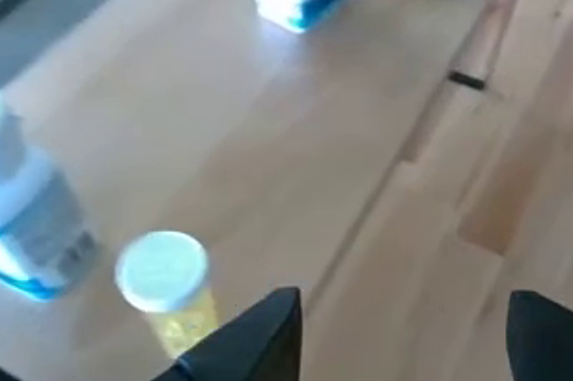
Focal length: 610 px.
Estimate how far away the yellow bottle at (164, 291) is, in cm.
18.2
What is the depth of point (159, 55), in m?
0.323
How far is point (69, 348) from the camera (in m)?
0.234
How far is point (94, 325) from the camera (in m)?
0.239
